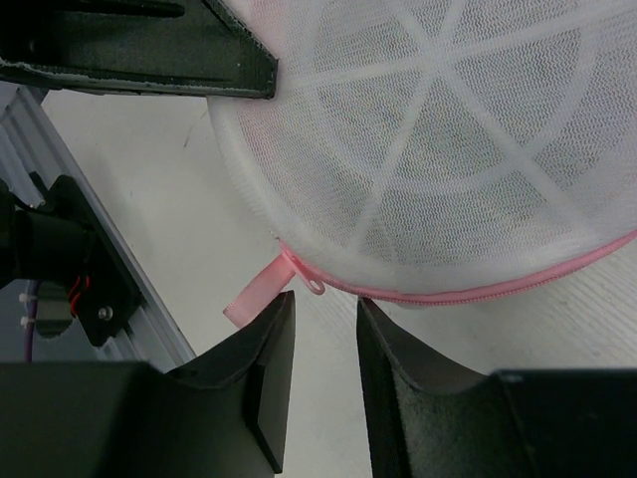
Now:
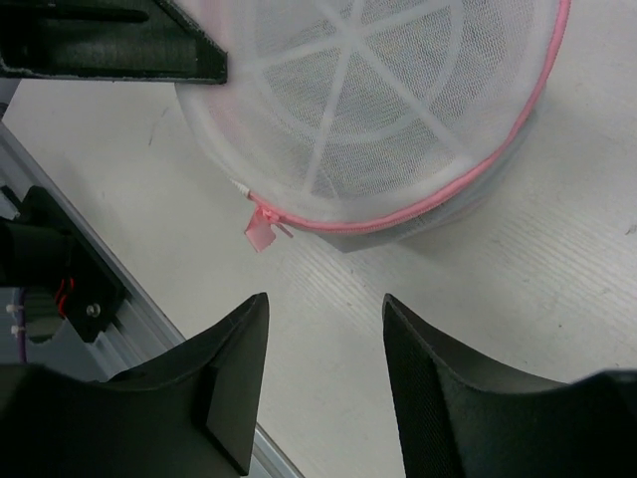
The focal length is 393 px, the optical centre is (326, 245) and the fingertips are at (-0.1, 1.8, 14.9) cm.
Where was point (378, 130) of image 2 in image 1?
[460, 180]
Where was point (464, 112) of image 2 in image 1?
[588, 168]
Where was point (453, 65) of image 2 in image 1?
[574, 106]
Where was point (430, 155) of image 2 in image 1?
[532, 221]
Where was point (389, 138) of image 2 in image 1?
[475, 192]
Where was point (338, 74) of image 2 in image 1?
[415, 103]
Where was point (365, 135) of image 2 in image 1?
[442, 185]
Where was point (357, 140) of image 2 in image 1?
[430, 190]
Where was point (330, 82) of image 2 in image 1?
[403, 112]
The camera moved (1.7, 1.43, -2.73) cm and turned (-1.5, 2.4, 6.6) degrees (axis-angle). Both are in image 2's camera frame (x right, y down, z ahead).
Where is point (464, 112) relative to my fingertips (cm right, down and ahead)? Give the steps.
Same point in image 1: (588, 168)
Lens distortion: small
With the camera's turn undone = (588, 168) rotated by (1.5, -2.4, -6.6) degrees = (556, 131)
Shift in x = 556 - 464 = 92 px
Pixels from centre = 556 - 326 = 230 px
Depth = (focal length * move right - pixels from centre * move ahead) / shift = (393 * 1.7 - 230 * (-2.73)) / 92 = (668.1 - (-627.9)) / 92 = 1296 / 92 = 14.1 cm
Right of the camera = (x - centre x) * depth / focal length = (464 - 326) * 14.1 / 393 = 5.0 cm
Down from the camera = (y - centre y) * depth / focal length = (112 - 245) * 14.1 / 393 = -4.8 cm
From the fingertips = (right, down, depth) - fingertips = (5.0, -4.8, 14.1) - (-0.1, 1.8, 14.9) = (5.1, -6.6, -0.8) cm
Between the fingers? no
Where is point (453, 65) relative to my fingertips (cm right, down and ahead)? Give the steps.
Same point in image 1: (574, 106)
Lens distortion: small
With the camera's turn undone = (574, 106) rotated by (1.5, -2.4, -6.6) degrees = (536, 71)
Shift in x = 536 - 453 = 83 px
Pixels from centre = 536 - 326 = 210 px
Depth = (focal length * move right - pixels from centre * move ahead) / shift = (393 * 1.7 - 210 * (-2.73)) / 83 = (668.1 - (-573.3)) / 83 = 1241.4 / 83 = 15.0 cm
Right of the camera = (x - centre x) * depth / focal length = (453 - 326) * 15.0 / 393 = 4.8 cm
Down from the camera = (y - centre y) * depth / focal length = (65 - 245) * 15.0 / 393 = -6.9 cm
From the fingertips = (right, down, depth) - fingertips = (4.8, -6.9, 15.0) - (-0.1, 1.8, 14.9) = (4.9, -8.7, 0.1) cm
Between the fingers? no
